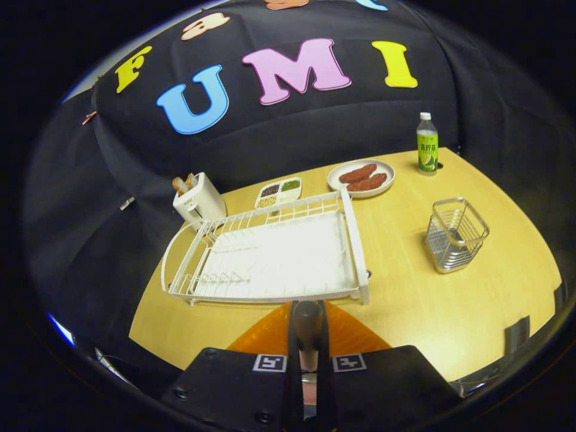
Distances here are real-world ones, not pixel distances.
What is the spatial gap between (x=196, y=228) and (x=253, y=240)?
0.762 ft

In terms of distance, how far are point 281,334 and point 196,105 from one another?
83.4 cm

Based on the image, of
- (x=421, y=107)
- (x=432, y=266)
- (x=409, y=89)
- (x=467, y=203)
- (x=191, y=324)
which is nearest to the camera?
(x=467, y=203)

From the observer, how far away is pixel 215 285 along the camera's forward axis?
410mm

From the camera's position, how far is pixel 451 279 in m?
0.211

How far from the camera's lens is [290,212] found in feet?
1.714

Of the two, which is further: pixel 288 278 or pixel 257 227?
pixel 257 227

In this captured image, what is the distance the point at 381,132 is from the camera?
64.0cm

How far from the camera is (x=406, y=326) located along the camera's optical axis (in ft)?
0.631

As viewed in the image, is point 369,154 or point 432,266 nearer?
point 432,266

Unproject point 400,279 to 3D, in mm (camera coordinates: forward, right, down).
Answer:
(258, 176, 116)

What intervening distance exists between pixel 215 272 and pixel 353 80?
0.829 metres

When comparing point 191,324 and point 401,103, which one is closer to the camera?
point 191,324

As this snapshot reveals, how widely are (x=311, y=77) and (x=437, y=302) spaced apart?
792 millimetres

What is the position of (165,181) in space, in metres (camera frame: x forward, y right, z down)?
(0.817, -0.604, -0.197)

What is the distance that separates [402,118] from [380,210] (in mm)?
530

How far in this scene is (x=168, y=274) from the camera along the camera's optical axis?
532 millimetres

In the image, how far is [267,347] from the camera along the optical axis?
0.076 m

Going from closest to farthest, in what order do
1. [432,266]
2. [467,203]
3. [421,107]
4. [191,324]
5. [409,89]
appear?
[467,203] < [432,266] < [191,324] < [409,89] < [421,107]

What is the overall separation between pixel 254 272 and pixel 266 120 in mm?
591

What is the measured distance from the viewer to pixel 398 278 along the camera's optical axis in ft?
0.863

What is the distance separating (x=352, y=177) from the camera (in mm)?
528

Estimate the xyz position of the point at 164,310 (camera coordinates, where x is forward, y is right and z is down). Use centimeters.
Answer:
(40.2, -35.7, 29.0)
